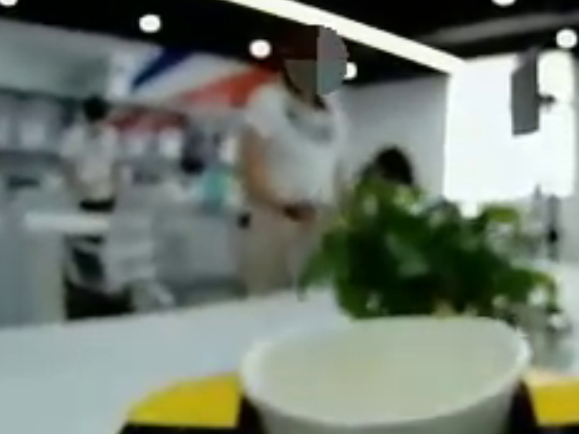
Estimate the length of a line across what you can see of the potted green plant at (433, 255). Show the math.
Real size ~ 32.8 cm
Edges: (321, 245), (534, 264)
Size in the image = sqrt((534 - 321)**2 + (264 - 245)**2) = 214 px
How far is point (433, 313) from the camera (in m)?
0.749
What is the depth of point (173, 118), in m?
5.399
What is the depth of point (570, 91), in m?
5.661
